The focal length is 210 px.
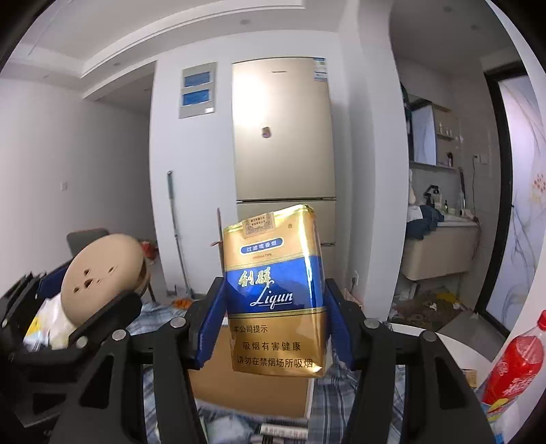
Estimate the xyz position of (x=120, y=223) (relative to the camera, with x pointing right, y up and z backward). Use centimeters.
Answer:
(-230.1, 7.2, -258.5)

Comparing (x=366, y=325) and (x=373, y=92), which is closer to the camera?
(x=366, y=325)

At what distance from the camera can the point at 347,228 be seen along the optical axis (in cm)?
162.5

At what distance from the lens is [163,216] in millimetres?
1703

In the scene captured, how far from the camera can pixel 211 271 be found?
5.884 feet

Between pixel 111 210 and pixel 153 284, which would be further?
pixel 111 210

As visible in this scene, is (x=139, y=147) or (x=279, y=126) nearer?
(x=279, y=126)

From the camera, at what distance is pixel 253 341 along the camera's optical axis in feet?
0.315

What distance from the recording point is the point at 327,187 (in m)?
1.048

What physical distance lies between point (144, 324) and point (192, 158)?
1456 mm

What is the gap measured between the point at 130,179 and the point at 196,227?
207.4cm

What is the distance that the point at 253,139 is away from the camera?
1018mm

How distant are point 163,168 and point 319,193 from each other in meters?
1.352

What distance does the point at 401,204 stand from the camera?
110.5cm

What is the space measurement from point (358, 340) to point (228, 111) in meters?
1.740

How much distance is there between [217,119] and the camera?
1.481 metres

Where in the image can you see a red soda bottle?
(515,362)

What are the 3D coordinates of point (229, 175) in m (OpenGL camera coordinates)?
(-0.331, 0.413, -1.585)
